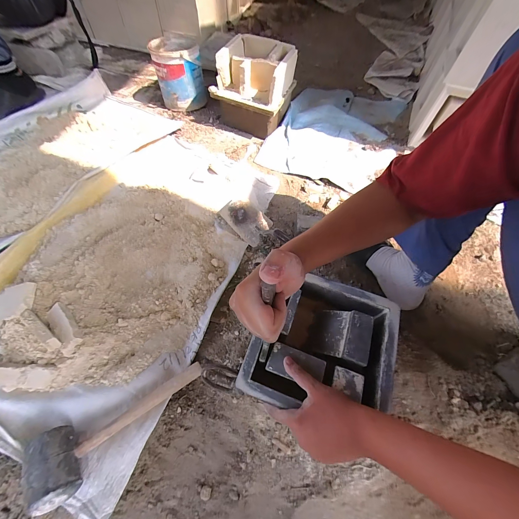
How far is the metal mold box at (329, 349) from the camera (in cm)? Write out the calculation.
Endpoints: (248, 345), (397, 344)
True size ≈ 28.5 cm
Apparent size = √((397 - 248)² + (345 - 344)²) = 149 px
Focal length ≈ 240 px
Distance = focal length · true size / apparent size = 240 · 28.5 / 149 = 45.9 cm
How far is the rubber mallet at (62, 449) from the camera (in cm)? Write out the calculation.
Endpoints: (30, 516), (195, 363)
True size ≈ 39.0 cm
Apparent size = √((195 - 30)² + (516 - 363)²) = 225 px
Distance = focal length · true size / apparent size = 240 · 39.0 / 225 = 41.6 cm
